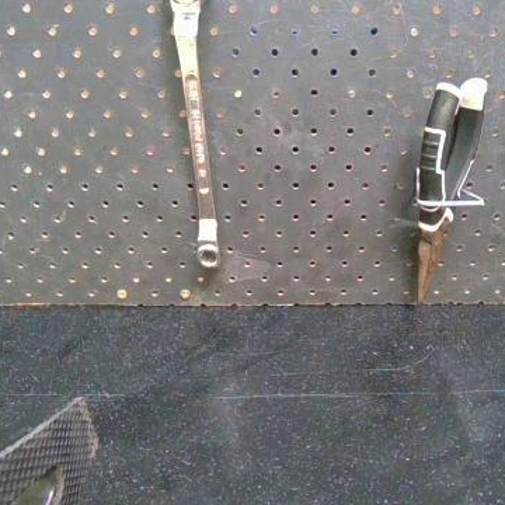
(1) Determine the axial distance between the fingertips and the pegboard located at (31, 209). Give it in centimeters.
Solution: about 24 cm
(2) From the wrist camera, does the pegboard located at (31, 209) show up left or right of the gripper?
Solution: left
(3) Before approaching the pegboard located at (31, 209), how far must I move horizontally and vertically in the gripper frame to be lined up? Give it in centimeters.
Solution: left by 22 cm / down by 5 cm
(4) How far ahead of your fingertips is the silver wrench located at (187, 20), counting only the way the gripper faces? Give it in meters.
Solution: about 0.23 m
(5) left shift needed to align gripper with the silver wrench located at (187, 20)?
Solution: yes
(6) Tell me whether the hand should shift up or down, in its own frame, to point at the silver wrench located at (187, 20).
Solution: up
